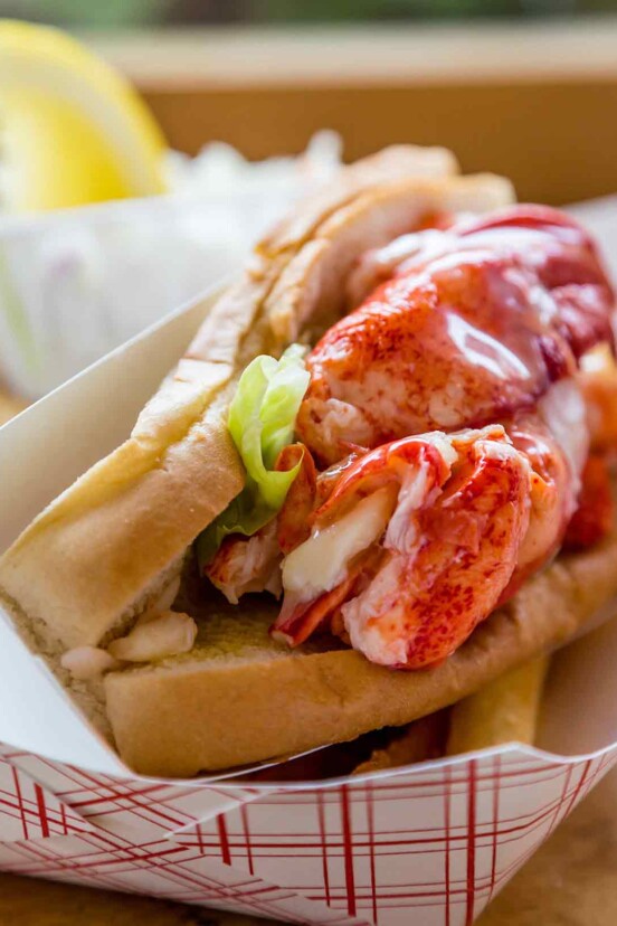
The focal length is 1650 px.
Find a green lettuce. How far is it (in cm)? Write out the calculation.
Pixel: (259, 445)
Edge pixels: (201, 568), (293, 345)
Apparent span = sqrt((293 - 201)**2 + (568 - 345)**2) = 241 px
Actual span ~ 4.7 cm
Distance = focal length * actual span / apparent span = 1650 * 4.7 / 241 = 32.2 cm
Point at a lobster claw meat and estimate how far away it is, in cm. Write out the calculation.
Pixel: (413, 546)
Edge pixels: (292, 642), (518, 452)
Apparent span = sqrt((518 - 292)**2 + (642 - 452)**2) = 295 px
Actual span ~ 5.5 cm
Distance = focal length * actual span / apparent span = 1650 * 5.5 / 295 = 30.8 cm
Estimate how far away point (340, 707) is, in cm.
31.1
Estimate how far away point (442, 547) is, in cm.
30.3
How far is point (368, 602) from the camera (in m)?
0.307
